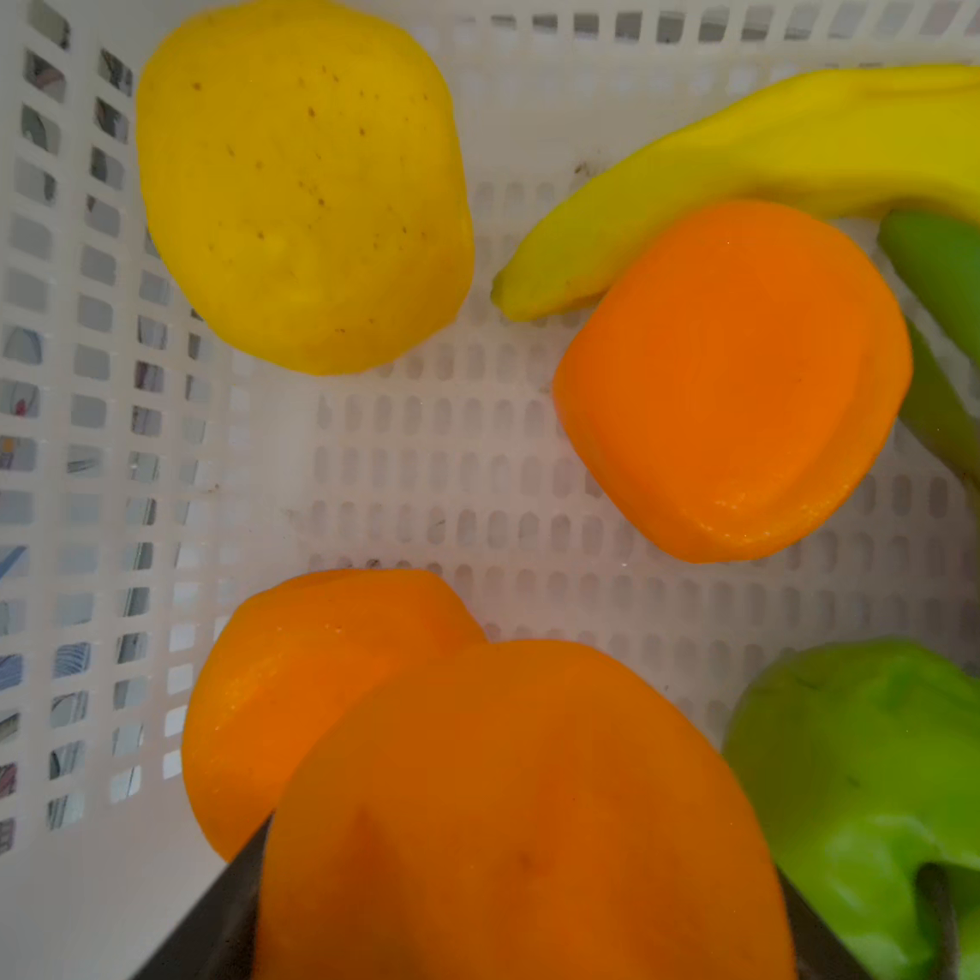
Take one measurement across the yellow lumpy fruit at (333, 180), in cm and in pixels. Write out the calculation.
Real span ≈ 6.4 cm
Endpoints: (146, 210), (461, 161)
Apparent span = sqrt((461 - 146)^2 + (210 - 161)^2) = 319 px
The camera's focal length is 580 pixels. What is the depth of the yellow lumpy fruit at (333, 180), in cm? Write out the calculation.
Depth = focal length * real span / apparent span = 580 * 6.4 / 319 = 11.6 cm
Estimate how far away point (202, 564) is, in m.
0.161
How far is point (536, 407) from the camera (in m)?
0.174
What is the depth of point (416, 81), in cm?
11.4
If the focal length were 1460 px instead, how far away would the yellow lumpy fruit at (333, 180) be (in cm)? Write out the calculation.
Depth = focal length * real span / apparent span = 1460 * 6.4 / 319 = 29.3 cm
